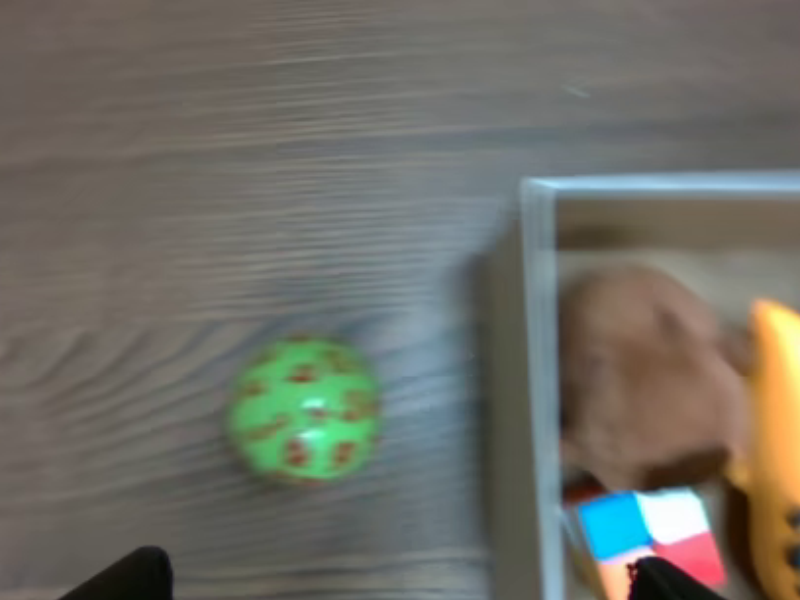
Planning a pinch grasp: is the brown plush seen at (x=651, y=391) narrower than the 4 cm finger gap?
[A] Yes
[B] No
[B] No
